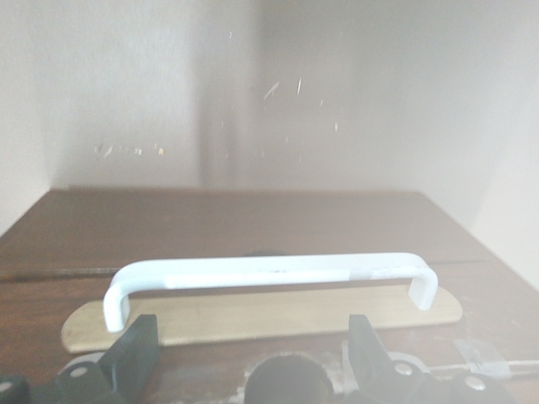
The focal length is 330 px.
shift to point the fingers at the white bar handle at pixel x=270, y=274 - 0.01 m to the right / 0.03 m up
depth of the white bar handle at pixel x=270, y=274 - 0.15 m
